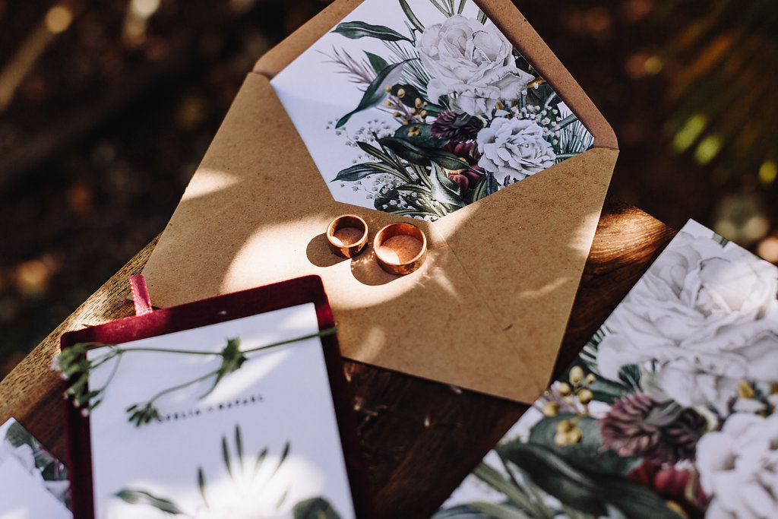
The bigger of the two, the green stem near column 219, row 353 or the pair of gold rings near column 385, row 244, is the green stem.
The dried flower sprig near column 147, row 409 lies at roughly 25 cm from the camera.
The actual length of the dried flower sprig near column 147, row 409 is close to 10 cm.
A string stretched from the dried flower sprig near column 147, row 409 to the green stem near column 219, row 353 would measure 3 cm.
